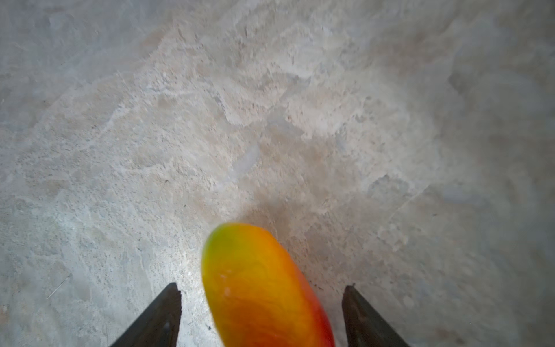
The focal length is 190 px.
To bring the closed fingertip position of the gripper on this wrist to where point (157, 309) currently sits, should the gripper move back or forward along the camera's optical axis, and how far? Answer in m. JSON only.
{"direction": "back", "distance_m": 0.018}

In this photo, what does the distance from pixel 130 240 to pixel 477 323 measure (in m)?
0.203

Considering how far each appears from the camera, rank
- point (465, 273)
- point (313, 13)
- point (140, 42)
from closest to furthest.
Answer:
point (465, 273) → point (313, 13) → point (140, 42)

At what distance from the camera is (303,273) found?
0.110 meters

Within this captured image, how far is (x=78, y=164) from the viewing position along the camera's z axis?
0.487 feet

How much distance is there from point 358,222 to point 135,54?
0.629 feet

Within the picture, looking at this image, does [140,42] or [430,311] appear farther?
[140,42]

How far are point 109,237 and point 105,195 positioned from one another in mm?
29

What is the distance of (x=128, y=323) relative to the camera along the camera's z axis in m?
0.129

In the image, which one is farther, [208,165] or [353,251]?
[208,165]

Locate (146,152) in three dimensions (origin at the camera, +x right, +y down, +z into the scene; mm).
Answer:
(-88, -19, 138)

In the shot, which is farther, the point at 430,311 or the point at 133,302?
the point at 133,302

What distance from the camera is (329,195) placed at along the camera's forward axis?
11.2 cm

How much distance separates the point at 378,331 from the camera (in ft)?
0.214

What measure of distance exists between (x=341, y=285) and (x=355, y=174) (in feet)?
0.189

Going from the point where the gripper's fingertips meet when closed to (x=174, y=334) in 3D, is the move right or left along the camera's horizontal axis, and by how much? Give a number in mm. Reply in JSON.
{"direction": "left", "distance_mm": 41}

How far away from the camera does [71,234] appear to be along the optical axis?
5.68 inches

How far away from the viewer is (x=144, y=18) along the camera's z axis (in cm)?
14.9

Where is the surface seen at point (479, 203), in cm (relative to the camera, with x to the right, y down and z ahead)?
(10.5, 1.1, 9.8)

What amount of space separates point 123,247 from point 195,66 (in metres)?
0.128

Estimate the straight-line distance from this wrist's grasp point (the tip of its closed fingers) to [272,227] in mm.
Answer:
33

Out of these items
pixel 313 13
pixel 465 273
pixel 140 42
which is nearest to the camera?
pixel 465 273

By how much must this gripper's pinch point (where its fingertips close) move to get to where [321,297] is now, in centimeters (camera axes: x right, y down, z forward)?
(2.9, 1.0, 1.3)

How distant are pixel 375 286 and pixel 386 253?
0.018m

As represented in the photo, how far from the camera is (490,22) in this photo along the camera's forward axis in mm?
104

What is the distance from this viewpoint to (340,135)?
4.47 inches

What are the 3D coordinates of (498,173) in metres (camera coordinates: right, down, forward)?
(0.114, -0.004, 0.098)
